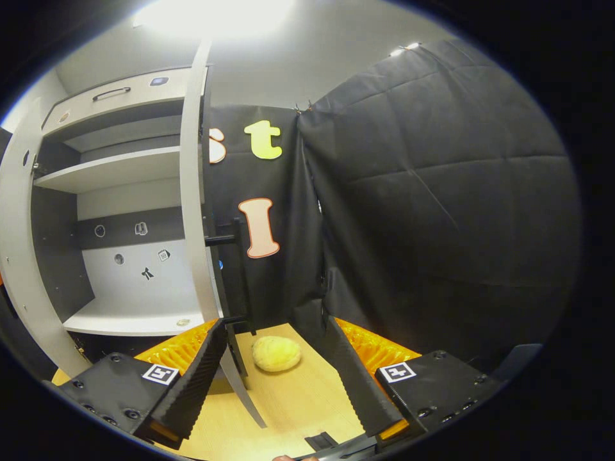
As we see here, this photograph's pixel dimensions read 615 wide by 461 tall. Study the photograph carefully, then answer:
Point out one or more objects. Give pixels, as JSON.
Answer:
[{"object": "wooden floor", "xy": [300, 397]}]

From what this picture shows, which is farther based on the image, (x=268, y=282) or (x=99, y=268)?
(x=268, y=282)

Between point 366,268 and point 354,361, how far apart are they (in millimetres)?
826

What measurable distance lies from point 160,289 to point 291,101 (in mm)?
1356

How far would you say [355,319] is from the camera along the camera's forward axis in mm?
930

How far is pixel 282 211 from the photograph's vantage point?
100.5 centimetres

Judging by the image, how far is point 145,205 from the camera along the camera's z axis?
19.42 inches

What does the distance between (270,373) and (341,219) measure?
0.78 m

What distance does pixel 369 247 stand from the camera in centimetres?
84.0

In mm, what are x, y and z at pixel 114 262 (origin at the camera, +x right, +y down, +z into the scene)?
(-627, 117, 453)

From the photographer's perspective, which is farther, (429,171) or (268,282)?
(268,282)

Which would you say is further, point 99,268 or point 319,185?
point 319,185

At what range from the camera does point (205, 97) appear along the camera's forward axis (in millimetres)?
312

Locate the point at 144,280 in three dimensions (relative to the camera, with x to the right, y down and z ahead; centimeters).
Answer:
(-53.7, 19.0, 51.4)

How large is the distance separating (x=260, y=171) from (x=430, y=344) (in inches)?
44.61

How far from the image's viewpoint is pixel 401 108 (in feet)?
1.84

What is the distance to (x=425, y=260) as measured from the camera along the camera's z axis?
607 millimetres

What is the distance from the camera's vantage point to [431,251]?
23.00 inches
